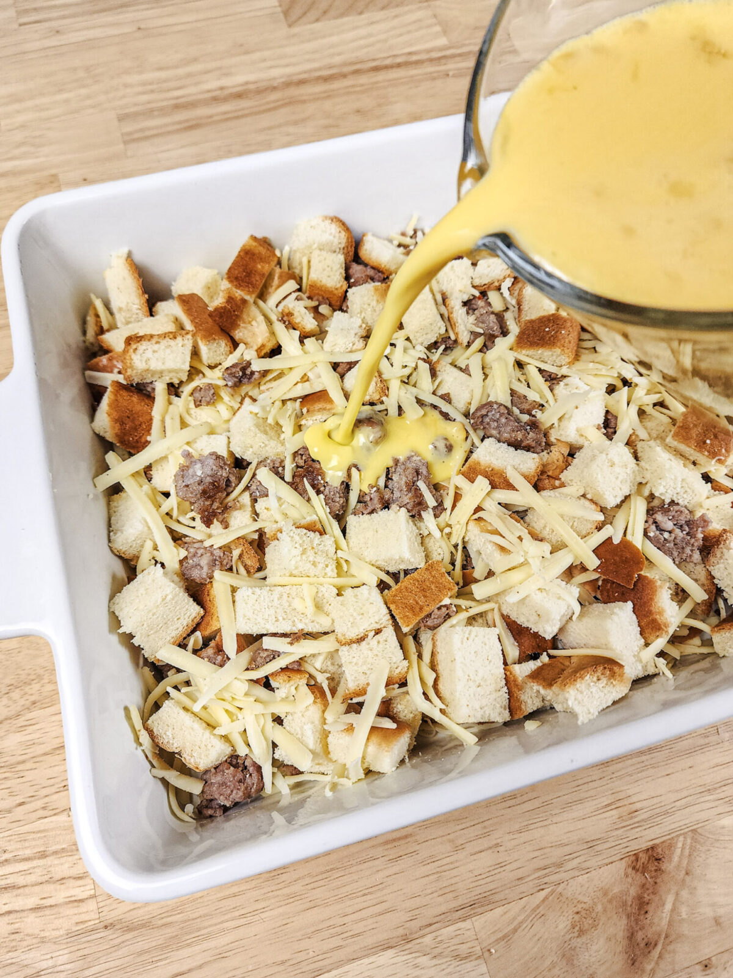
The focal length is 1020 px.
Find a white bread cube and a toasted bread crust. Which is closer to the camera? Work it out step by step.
White bread cube: at (581, 683), depth ≈ 32.4 cm
Toasted bread crust: at (129, 416), depth ≈ 36.7 cm
Comparison: 32.4 < 36.7
Answer: white bread cube
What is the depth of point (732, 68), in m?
0.29
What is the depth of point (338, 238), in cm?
39.2
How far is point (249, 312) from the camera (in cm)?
38.5
